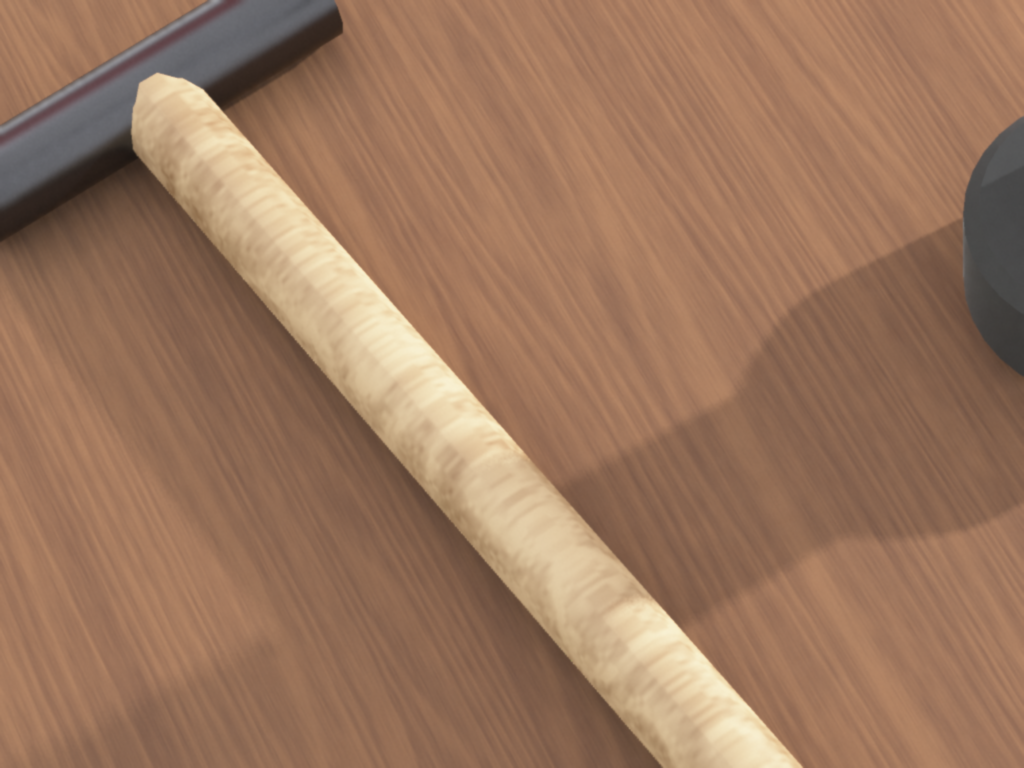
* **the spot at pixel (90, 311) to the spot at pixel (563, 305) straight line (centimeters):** 12.5
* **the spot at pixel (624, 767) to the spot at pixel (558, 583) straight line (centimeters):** 4.7
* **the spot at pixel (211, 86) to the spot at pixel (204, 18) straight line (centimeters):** 1.9
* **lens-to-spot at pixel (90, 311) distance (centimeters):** 100.2
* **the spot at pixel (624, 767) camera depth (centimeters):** 91.1
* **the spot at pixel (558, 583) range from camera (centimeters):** 91.3
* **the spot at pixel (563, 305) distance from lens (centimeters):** 98.8
